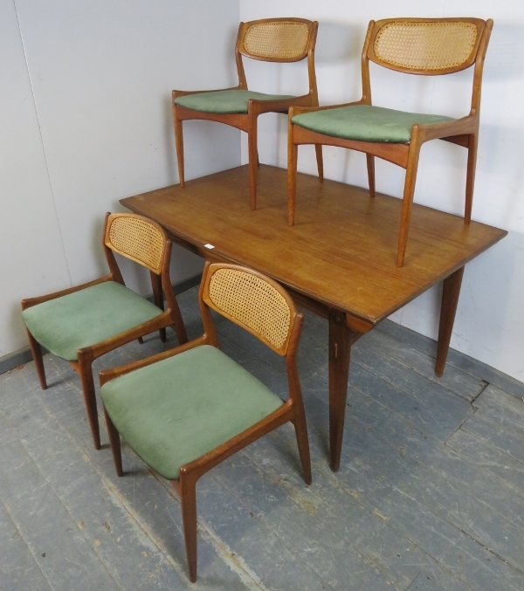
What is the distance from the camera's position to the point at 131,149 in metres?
2.04

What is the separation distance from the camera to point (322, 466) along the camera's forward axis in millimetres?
1547

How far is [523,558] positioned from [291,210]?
1.23 metres

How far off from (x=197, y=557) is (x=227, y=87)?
78.1 inches

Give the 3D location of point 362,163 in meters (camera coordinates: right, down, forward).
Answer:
(0.42, -0.55, 2.01)

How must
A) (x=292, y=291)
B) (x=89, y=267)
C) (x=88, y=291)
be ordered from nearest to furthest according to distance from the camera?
(x=292, y=291)
(x=88, y=291)
(x=89, y=267)

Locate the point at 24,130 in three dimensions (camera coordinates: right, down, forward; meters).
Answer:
(-0.84, -0.59, 1.71)

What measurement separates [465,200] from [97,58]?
4.73 feet

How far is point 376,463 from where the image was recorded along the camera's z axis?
1552 mm

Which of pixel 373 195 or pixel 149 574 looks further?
pixel 373 195

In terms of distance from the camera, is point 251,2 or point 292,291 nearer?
point 292,291

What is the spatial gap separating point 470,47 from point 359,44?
20.0 inches

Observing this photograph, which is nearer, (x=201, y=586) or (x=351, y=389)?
(x=201, y=586)

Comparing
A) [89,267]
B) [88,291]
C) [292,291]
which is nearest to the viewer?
[292,291]

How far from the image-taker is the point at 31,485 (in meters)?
1.49

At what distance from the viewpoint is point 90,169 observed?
1.95 metres

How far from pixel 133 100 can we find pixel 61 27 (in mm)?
361

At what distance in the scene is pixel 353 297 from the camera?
1285 mm

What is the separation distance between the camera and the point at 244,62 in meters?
2.28

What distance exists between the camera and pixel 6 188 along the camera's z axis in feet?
5.69

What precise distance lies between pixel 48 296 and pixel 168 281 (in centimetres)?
47

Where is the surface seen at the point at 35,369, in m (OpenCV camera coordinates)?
(-0.93, 0.30, 1.98)

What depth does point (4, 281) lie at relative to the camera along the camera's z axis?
1857 mm
